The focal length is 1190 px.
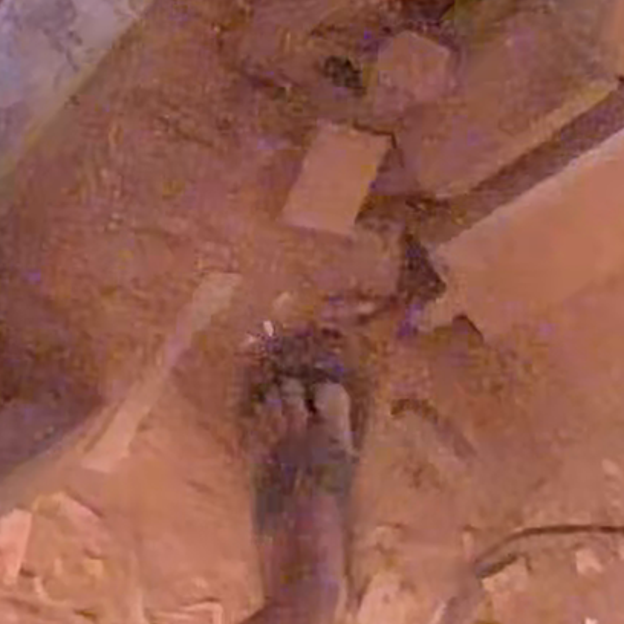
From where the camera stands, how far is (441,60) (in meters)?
0.946

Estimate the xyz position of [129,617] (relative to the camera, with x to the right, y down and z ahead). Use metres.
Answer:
(-0.176, 0.290, 1.172)

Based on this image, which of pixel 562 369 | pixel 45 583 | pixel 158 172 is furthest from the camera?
pixel 45 583

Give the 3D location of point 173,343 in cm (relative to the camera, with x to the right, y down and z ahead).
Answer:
(-12.1, 2.7, 104.3)

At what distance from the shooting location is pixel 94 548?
1.152 metres

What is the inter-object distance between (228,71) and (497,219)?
10.37 inches

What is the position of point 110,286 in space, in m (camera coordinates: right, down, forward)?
(-0.171, -0.021, 1.009)

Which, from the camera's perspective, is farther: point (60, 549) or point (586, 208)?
point (60, 549)

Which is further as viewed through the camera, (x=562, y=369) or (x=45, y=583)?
(x=45, y=583)

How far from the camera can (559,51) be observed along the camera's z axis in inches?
37.02

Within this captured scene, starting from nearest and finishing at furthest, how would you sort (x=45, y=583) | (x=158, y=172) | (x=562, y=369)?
(x=158, y=172) < (x=562, y=369) < (x=45, y=583)

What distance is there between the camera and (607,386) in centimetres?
106.7

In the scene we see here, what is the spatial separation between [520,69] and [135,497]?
0.520 metres

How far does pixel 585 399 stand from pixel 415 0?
387 millimetres

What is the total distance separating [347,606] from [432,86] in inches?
18.85

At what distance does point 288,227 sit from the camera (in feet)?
3.302

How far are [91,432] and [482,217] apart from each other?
15.59 inches

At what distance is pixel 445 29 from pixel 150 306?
0.340m

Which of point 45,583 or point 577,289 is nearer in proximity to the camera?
point 577,289

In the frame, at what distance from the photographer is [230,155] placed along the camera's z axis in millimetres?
965

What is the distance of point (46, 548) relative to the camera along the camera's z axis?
1.158 m

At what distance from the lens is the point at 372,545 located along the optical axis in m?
1.107

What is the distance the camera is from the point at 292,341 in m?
1.052
